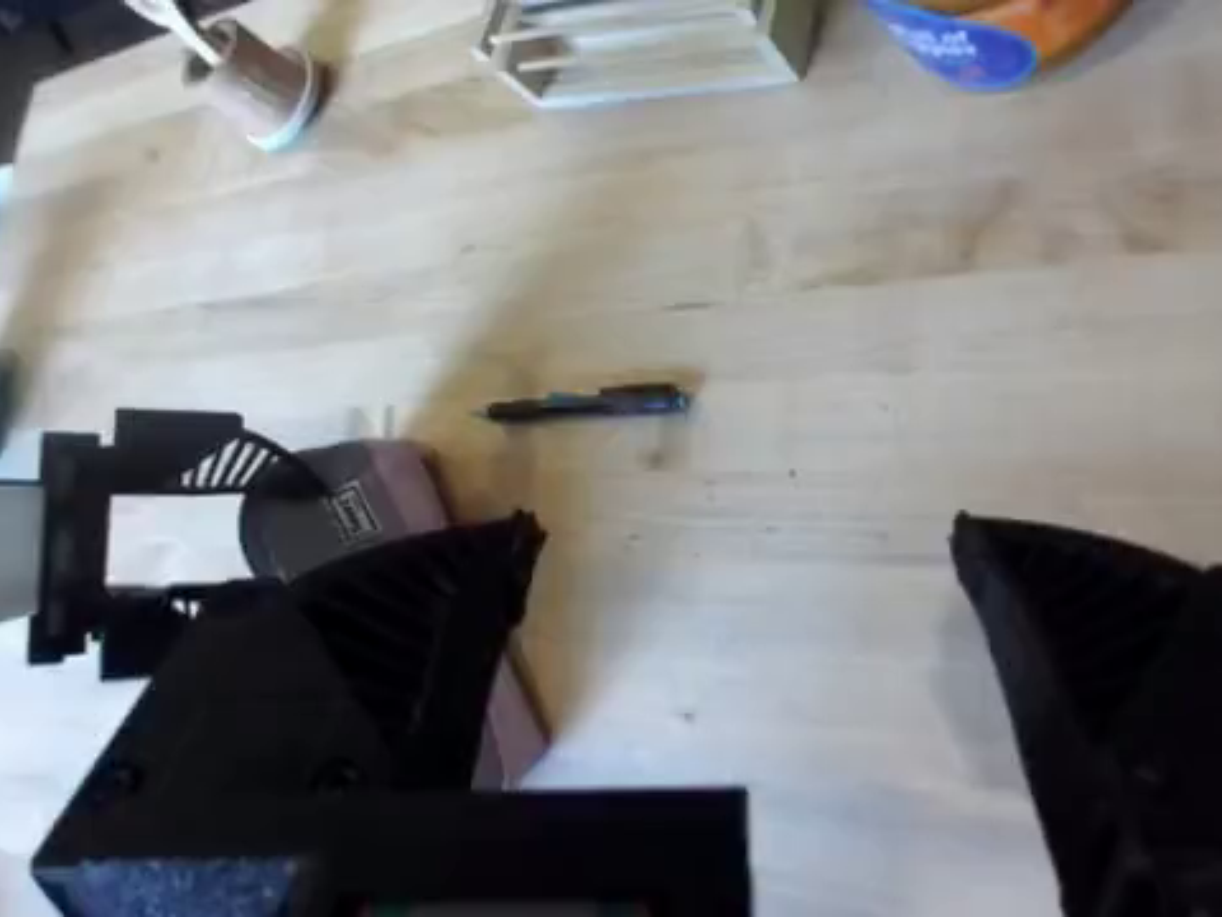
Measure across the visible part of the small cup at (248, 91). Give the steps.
Real size ≈ 6.1 cm
Opposite edges: (229, 118), (278, 49)
Size in pixels = √((278 - 229)² + (118 - 49)²) = 85 px
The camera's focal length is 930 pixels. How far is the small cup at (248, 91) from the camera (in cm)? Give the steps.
Distance = focal length × real size / size in pixels = 930 × 6.1 / 85 = 66.7 cm
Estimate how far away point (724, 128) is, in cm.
51.6
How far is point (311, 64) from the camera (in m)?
0.694
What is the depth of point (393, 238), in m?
0.625
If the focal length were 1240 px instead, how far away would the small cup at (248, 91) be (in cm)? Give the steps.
Distance = focal length × real size / size in pixels = 1240 × 6.1 / 85 = 89.0 cm
